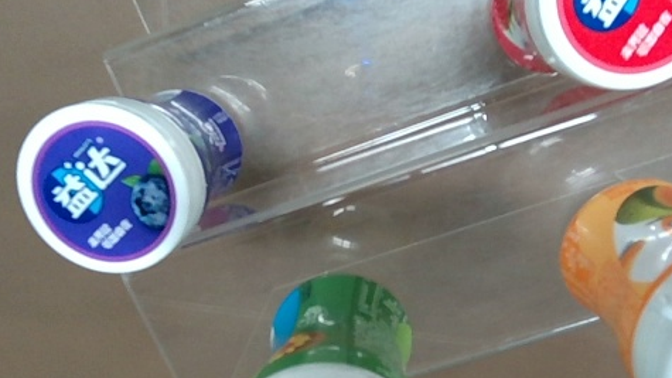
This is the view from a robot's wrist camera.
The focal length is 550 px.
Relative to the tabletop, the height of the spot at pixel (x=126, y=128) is 17 cm.
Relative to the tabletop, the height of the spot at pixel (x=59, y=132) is 17 cm.
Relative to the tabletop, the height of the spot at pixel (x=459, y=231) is 0 cm.
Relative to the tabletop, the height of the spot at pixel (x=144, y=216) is 17 cm.
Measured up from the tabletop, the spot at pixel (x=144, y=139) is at 17 cm.
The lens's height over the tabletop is 33 cm.
